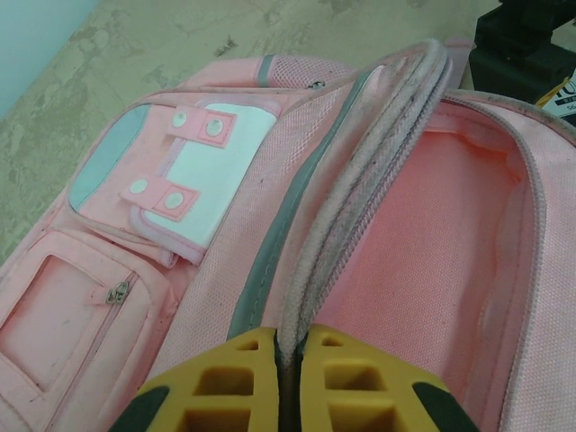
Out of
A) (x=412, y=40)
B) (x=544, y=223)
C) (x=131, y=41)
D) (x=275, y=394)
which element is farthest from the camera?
(x=131, y=41)

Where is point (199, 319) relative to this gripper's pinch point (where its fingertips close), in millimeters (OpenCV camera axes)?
(-43, 18, 80)

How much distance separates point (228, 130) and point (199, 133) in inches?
0.91

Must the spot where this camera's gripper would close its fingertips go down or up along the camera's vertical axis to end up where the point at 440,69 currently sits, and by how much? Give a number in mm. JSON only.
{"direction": "up", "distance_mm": 76}

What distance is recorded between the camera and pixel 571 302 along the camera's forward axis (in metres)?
0.105

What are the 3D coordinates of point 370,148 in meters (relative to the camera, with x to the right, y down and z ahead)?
(0.023, -0.018, 0.094)

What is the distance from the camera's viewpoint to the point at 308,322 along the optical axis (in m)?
0.080

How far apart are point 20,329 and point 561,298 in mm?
302

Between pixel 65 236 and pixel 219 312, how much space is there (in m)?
0.162

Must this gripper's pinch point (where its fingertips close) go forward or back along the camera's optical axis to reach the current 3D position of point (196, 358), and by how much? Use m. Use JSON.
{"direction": "back", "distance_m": 0.020}

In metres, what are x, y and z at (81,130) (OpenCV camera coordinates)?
(-0.244, -0.100, 0.418)

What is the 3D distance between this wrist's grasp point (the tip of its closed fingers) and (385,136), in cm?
6.1

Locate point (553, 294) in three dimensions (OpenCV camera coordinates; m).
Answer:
(0.083, 0.025, 0.107)

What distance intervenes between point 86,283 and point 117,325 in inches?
2.15

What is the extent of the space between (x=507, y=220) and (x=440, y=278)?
35 millimetres

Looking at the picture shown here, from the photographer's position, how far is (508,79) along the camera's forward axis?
0.230 meters

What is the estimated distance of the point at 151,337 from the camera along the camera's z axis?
189 millimetres

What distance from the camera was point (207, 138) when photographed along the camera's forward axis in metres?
0.240

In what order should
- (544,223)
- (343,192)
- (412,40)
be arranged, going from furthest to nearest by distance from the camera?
(412,40), (544,223), (343,192)

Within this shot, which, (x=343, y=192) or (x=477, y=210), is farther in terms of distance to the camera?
(x=477, y=210)

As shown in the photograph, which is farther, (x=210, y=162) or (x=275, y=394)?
(x=210, y=162)

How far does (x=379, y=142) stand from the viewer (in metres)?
0.094

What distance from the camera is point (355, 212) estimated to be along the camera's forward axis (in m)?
0.088

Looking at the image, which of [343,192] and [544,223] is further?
[544,223]

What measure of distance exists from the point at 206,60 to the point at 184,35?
0.065m

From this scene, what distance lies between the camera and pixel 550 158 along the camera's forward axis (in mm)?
130

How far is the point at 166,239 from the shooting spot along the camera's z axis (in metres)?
0.213
